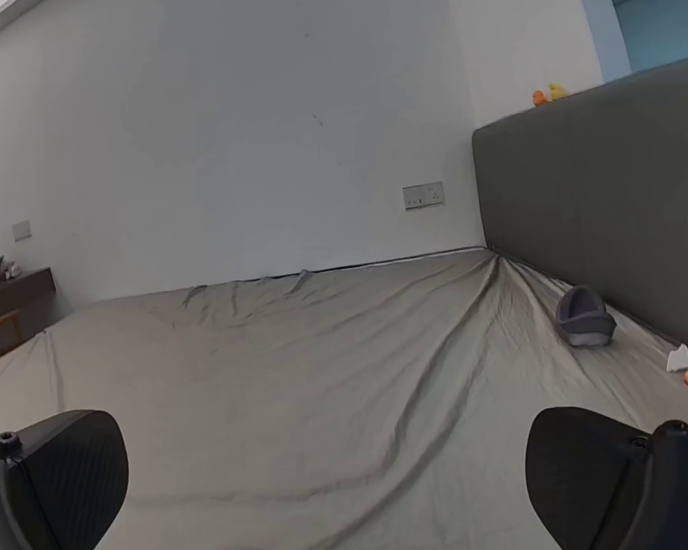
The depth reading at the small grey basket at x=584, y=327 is 2 feet.
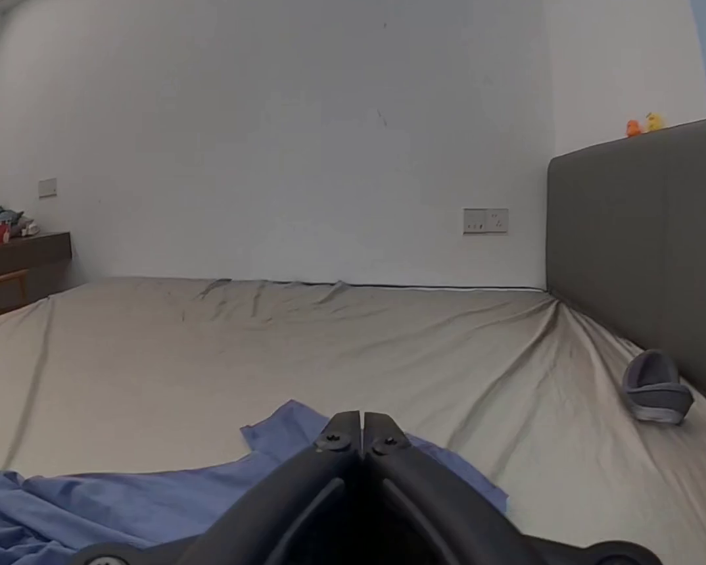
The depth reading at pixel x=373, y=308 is 4 feet.
